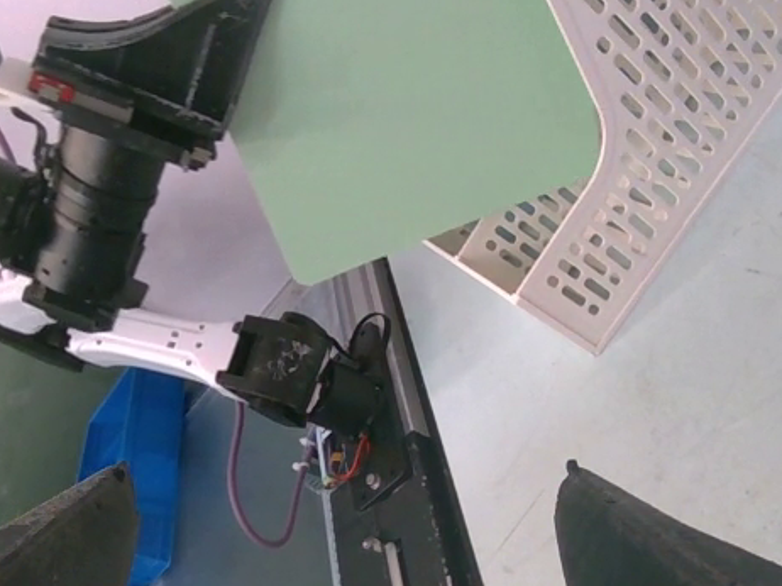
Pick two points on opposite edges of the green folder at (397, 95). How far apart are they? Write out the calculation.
Physical span ≈ 19.2 cm
Opposite edges: (243, 157), (559, 31)
Span in pixels = sqrt((559 - 243)^2 + (157 - 31)^2) = 340 px
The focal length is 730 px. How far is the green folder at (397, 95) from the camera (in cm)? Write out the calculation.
Distance from the camera = focal length * physical span / span in pixels = 730 * 19.2 / 340 = 41.2 cm
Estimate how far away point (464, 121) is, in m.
0.428
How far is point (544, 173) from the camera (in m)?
0.449
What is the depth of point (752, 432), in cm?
40.2
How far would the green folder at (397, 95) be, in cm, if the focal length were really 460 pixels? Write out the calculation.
Distance from the camera = focal length * physical span / span in pixels = 460 * 19.2 / 340 = 26.0 cm
